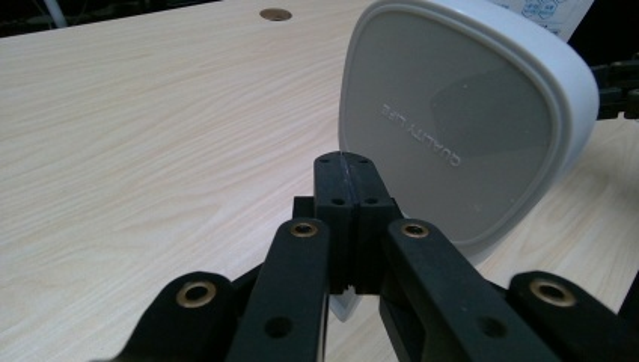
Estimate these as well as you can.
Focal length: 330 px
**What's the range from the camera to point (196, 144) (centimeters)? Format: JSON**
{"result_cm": 29.4}

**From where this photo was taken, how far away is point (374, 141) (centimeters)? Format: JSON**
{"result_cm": 11.7}

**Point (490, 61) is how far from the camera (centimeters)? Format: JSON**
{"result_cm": 8.6}

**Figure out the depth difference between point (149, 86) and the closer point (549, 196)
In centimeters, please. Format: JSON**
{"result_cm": 4.5}

